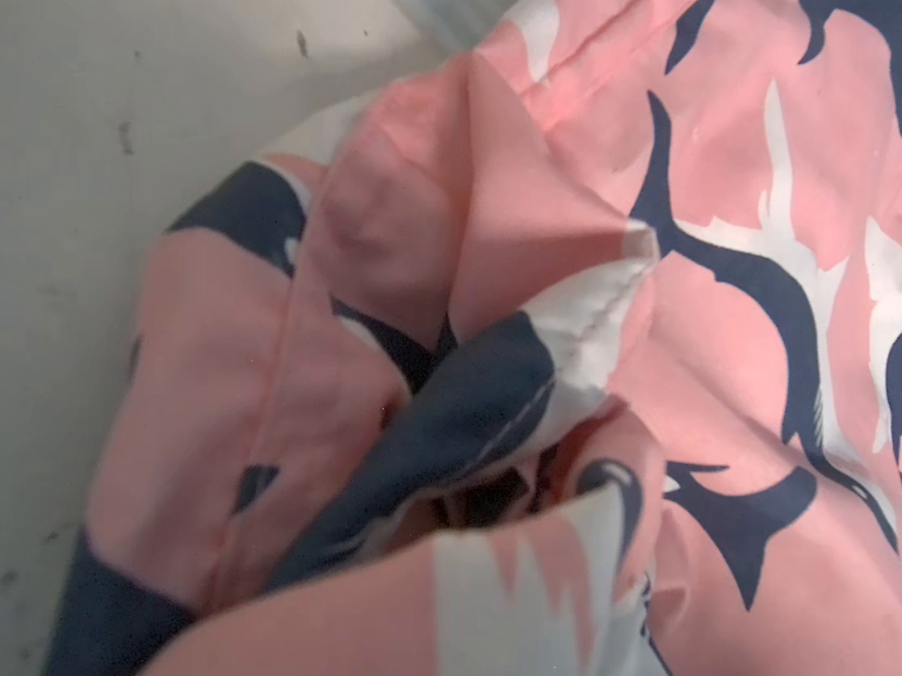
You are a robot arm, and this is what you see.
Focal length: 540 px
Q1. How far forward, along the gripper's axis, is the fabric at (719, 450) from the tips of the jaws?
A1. Approx. 0.048 m

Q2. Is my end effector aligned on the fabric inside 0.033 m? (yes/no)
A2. No

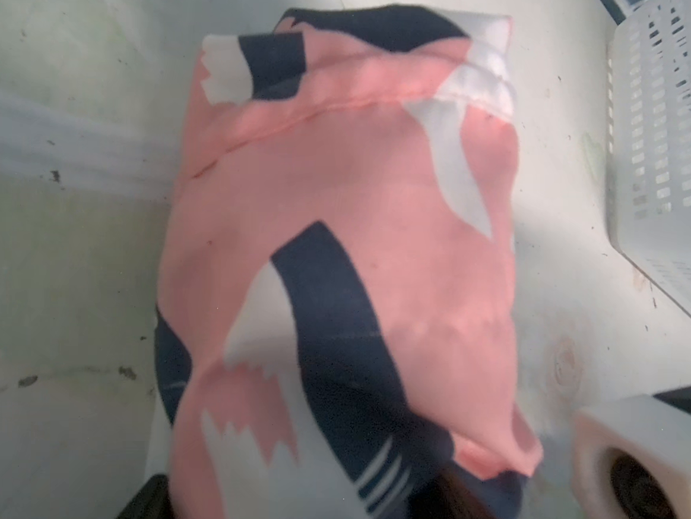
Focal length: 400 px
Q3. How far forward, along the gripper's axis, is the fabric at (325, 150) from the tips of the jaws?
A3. Approx. 0.010 m

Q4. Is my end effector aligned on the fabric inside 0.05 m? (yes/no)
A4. No

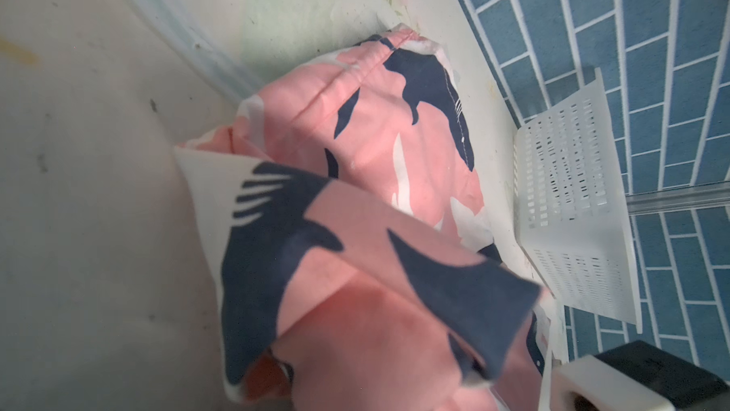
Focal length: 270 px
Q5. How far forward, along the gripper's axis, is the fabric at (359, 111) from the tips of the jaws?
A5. Approx. 0.067 m

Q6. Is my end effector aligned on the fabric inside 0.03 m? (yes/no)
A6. No

